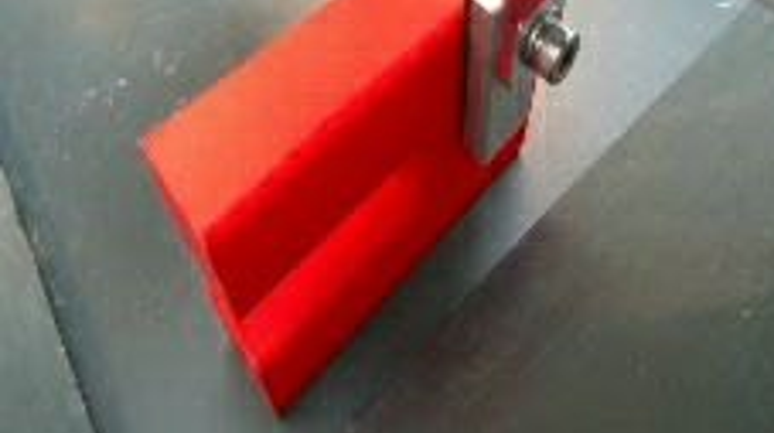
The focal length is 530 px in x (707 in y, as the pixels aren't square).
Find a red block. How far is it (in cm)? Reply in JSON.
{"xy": [308, 182], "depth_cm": 10.9}
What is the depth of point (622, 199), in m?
0.136
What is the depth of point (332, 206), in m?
0.119
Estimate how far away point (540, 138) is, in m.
0.182
